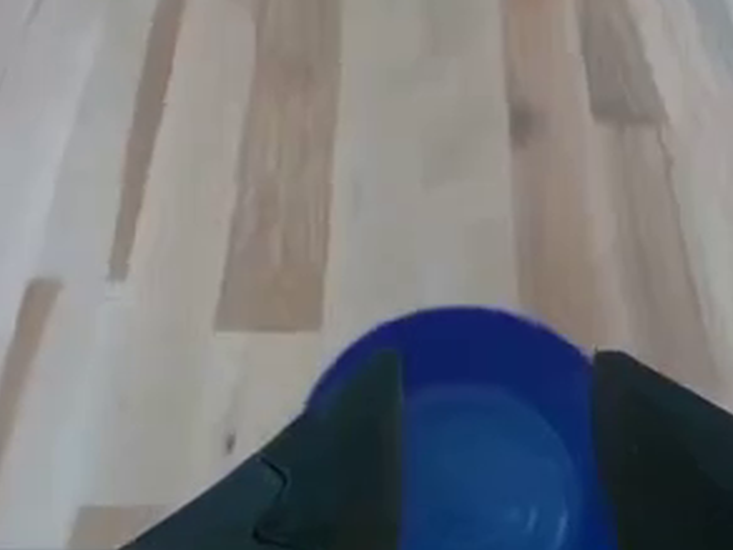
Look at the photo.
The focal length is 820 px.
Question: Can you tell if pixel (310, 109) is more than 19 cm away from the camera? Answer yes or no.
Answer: Yes.

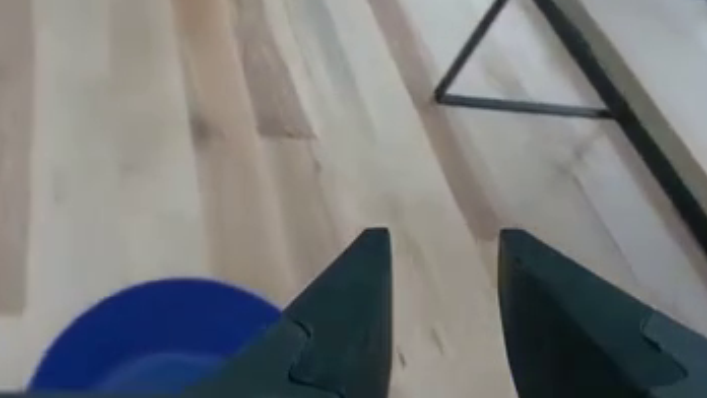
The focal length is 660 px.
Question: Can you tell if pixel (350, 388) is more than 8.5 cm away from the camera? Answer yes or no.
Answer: No.

